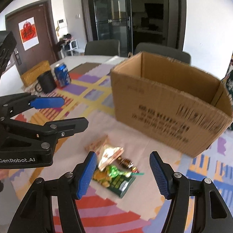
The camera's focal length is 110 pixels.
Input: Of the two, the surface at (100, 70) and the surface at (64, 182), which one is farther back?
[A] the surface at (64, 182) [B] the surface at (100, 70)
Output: [B]
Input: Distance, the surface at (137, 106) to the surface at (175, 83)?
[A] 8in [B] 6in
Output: [B]
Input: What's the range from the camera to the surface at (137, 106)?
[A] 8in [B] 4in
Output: [A]
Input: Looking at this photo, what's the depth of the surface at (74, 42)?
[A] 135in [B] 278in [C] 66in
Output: [C]
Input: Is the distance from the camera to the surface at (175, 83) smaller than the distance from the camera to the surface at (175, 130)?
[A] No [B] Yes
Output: [A]
